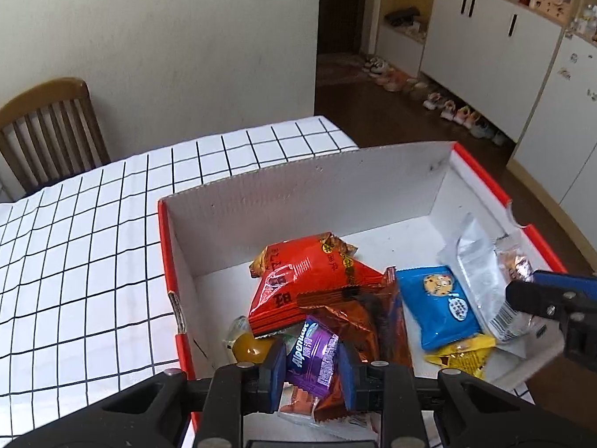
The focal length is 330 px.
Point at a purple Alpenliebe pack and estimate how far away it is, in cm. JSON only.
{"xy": [311, 359], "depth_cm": 13.3}
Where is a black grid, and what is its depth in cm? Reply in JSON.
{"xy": [69, 317], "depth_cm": 26.7}
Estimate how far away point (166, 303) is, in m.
0.285
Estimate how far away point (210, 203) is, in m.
0.239
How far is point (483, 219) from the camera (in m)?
0.269
